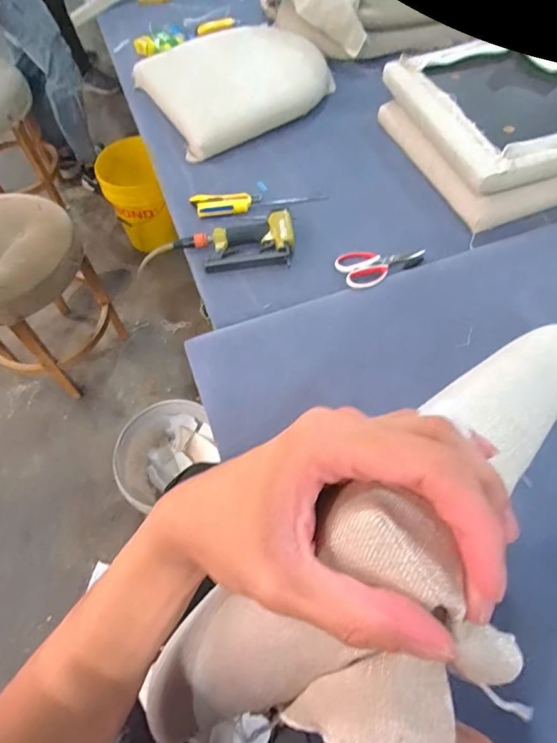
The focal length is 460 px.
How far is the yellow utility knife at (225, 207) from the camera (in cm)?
103.9
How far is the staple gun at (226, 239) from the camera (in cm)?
97.5
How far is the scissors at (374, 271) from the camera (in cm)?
94.7
